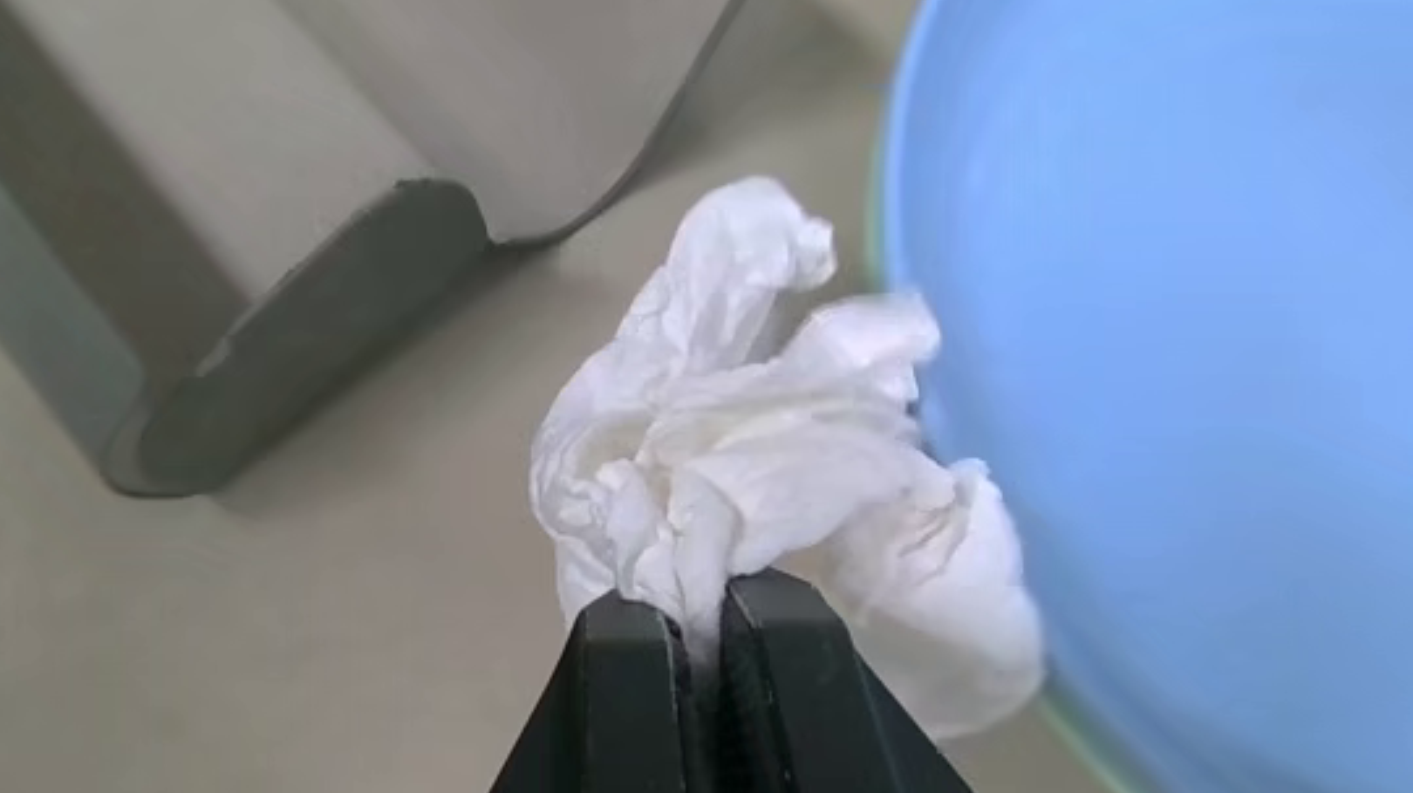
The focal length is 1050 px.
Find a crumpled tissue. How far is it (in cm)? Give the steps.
Position in the image: (788, 488)
Edges: (599, 350), (1045, 666)
Apparent size = √((1045 - 599)² + (666 - 350)²) = 547 px
True size ≈ 5.5 cm
Depth = focal length × true size / apparent size = 1050 × 5.5 / 547 = 10.6 cm
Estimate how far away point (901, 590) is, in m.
0.104
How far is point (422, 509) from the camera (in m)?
0.147
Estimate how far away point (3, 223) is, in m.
0.154
